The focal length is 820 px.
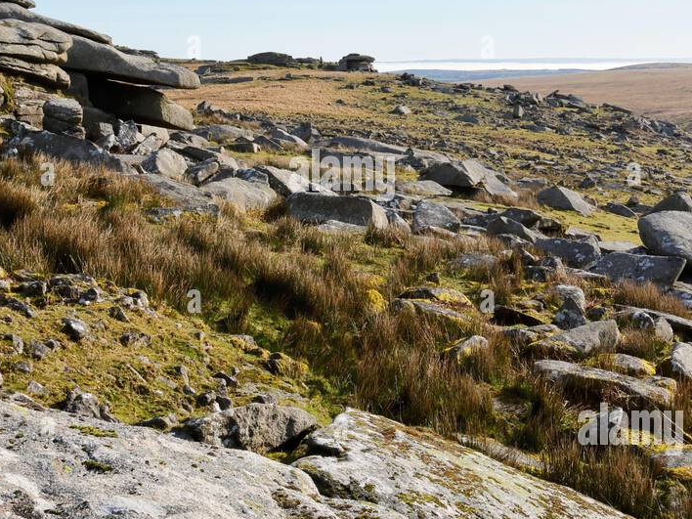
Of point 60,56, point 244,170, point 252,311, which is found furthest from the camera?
point 60,56

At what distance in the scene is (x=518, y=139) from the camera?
150 feet

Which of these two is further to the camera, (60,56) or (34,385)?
(60,56)

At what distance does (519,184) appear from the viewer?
88.3ft

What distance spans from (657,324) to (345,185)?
34.8 ft

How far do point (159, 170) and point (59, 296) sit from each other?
871cm

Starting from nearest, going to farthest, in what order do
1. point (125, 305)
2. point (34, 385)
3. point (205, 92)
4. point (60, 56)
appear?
1. point (34, 385)
2. point (125, 305)
3. point (60, 56)
4. point (205, 92)

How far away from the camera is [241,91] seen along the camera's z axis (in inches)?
2449

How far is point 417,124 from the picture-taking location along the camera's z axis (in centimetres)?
4984

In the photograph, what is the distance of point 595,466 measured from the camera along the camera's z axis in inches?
240

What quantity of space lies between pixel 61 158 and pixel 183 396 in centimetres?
935

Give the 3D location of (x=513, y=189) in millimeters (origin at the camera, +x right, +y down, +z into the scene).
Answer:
(5060, -2137, 24826)

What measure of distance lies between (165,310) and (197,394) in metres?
1.82

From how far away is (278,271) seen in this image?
9.10 m

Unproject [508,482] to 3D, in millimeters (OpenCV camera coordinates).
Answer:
(1027, 1403, 5281)

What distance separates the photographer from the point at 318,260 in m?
10.5

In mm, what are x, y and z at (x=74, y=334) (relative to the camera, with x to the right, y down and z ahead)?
(-1953, 538, 5952)

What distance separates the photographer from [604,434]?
6.81m

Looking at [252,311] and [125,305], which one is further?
[252,311]

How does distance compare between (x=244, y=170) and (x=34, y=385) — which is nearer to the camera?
(x=34, y=385)

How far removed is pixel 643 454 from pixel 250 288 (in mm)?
4181

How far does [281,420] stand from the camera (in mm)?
5275

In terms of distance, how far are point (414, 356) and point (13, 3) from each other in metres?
17.8
